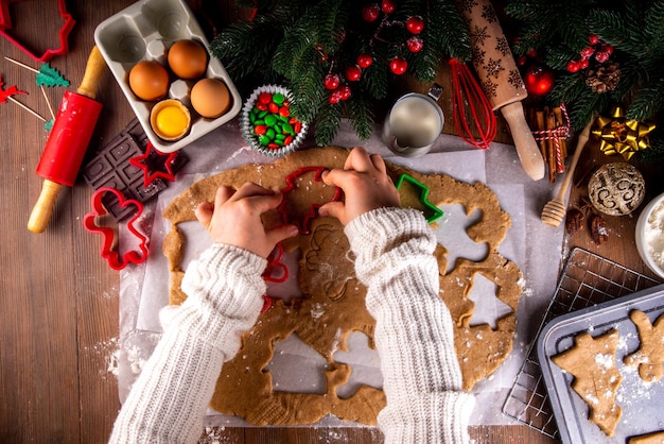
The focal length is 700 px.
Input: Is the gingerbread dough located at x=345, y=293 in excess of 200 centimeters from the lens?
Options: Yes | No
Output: No
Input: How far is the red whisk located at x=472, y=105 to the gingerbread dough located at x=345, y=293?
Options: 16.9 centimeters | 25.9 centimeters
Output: 25.9 centimeters
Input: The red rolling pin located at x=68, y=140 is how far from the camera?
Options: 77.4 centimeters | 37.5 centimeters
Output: 77.4 centimeters
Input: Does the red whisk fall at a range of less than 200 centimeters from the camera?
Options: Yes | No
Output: Yes
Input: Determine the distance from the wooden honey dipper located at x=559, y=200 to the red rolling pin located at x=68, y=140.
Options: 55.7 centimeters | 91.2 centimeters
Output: 55.7 centimeters
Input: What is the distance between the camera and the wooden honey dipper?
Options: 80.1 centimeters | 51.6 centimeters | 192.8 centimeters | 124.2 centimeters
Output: 80.1 centimeters
